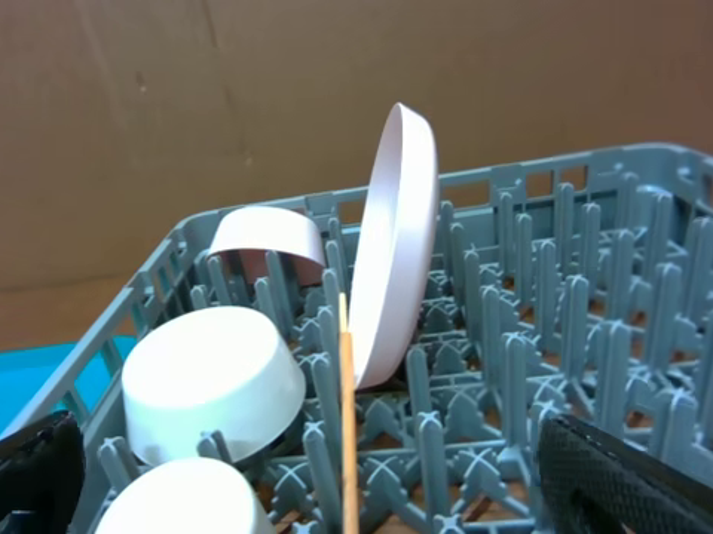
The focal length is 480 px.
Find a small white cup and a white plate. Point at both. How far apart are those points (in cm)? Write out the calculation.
Small white cup: at (211, 377), depth ≈ 27.4 cm
White plate: at (398, 223), depth ≈ 22.6 cm
Gap across the image ≈ 12.8 cm
Depth gap = 27.4 - 22.6 = 4.8 cm
Straight-line distance = √(gap across the image² + depth gap²) = √(12.8² + 4.8²) = 13.7 cm
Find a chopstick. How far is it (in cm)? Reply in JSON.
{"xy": [349, 435], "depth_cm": 25.9}
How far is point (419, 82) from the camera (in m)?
0.541
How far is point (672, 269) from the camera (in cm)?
28.4
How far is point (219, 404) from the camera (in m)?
0.261
